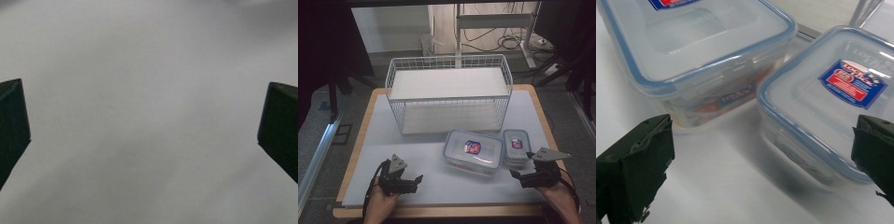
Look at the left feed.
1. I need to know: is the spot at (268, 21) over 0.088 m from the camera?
yes
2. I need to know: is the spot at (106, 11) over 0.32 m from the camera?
no
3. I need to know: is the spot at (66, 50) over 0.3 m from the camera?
no
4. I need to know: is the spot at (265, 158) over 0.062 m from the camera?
yes
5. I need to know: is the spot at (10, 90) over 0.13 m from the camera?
no
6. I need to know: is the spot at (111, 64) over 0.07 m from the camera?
yes
